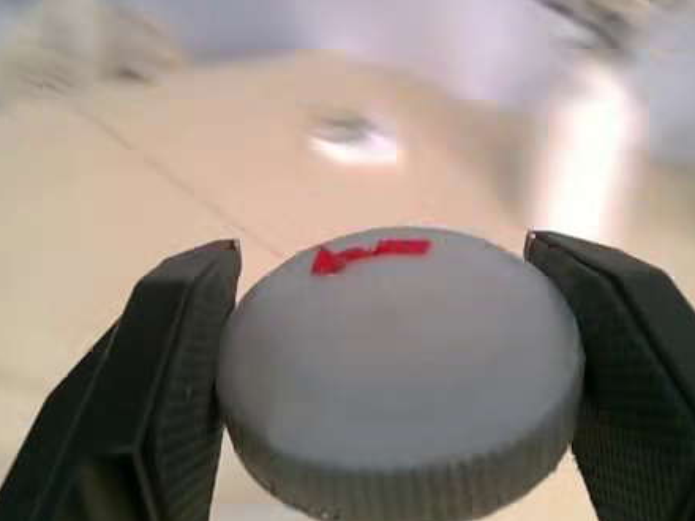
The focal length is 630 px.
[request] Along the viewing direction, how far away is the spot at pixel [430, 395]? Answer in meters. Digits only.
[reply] 0.072
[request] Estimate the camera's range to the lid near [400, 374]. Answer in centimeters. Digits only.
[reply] 7.4
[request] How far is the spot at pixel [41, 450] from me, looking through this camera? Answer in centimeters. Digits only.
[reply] 6.1
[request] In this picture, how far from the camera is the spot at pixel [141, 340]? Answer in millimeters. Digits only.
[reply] 68
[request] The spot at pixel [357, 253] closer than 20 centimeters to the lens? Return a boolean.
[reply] True
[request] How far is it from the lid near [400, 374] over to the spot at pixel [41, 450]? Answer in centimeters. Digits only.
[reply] 3.9
